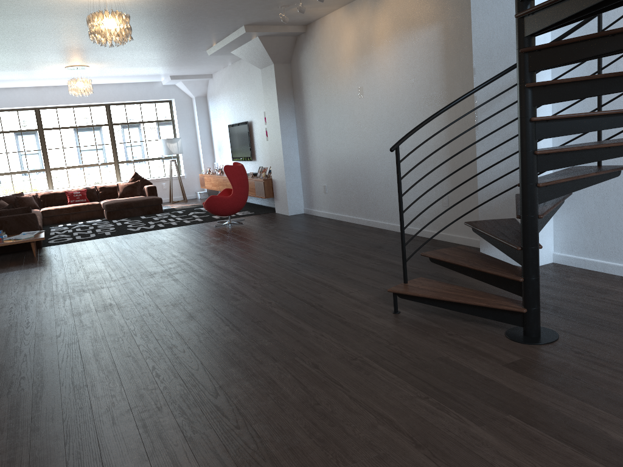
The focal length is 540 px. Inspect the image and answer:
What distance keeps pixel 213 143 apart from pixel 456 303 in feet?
36.6

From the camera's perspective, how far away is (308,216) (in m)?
9.07

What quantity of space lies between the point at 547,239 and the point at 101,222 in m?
8.77

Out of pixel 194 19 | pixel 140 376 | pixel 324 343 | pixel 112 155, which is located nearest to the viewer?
pixel 140 376

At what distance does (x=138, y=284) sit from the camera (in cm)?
545

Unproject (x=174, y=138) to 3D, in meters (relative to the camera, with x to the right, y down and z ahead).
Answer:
(-3.31, -2.31, 13.09)

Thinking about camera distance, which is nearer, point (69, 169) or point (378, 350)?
point (378, 350)

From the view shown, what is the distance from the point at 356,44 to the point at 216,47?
10.2 ft

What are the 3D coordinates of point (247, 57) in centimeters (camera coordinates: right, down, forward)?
(-111, -304, 931)

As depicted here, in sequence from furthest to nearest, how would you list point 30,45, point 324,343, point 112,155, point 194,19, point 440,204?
point 112,155, point 30,45, point 194,19, point 440,204, point 324,343

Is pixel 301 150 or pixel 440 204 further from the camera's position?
pixel 301 150

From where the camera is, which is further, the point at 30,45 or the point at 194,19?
the point at 30,45

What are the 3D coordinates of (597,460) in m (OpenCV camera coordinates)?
(1.09, 0.86, 2.06)

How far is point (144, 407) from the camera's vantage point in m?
2.82

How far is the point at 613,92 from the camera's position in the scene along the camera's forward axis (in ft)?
9.08

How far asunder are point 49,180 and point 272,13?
8.15 metres

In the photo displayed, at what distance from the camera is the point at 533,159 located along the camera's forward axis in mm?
3045

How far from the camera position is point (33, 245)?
7583 millimetres

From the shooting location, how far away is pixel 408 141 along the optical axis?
21.3ft

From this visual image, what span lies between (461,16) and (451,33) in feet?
0.69

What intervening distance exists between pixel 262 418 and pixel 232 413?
175 mm

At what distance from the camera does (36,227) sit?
8278mm

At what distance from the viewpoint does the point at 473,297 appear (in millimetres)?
3532
